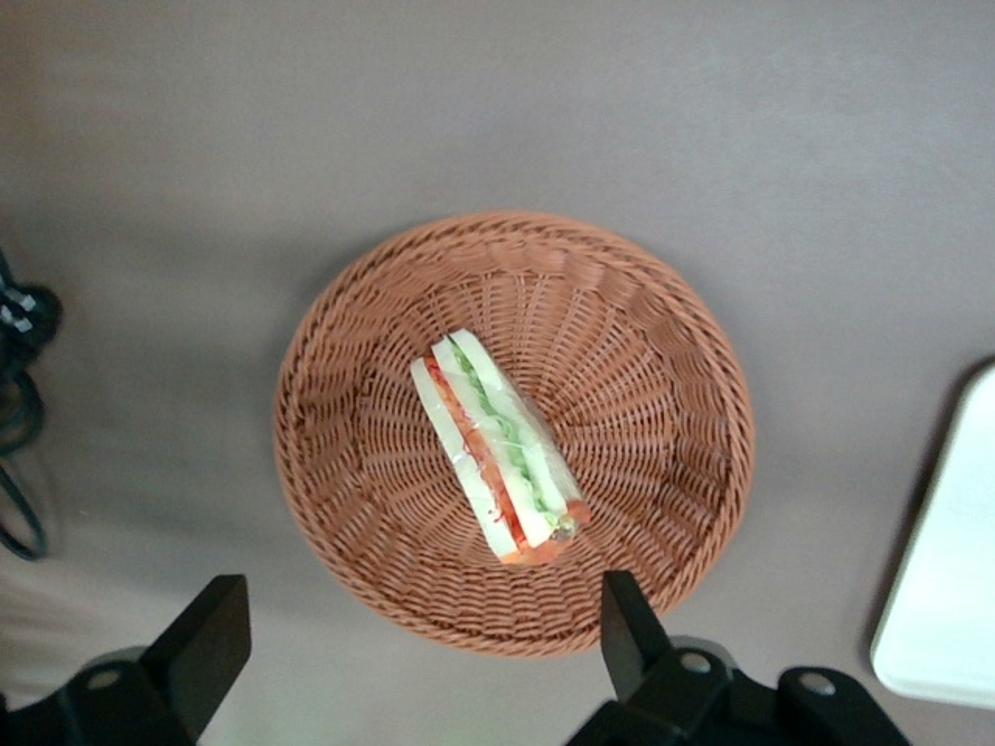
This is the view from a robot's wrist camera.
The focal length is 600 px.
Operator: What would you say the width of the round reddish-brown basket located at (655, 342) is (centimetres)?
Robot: 29.1 cm
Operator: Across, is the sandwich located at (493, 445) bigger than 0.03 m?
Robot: yes
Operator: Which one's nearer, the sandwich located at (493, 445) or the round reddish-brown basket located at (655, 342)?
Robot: the sandwich
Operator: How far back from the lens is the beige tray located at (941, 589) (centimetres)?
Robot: 42.7 cm
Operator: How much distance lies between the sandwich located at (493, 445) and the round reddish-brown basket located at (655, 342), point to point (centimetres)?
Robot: 12.9 cm
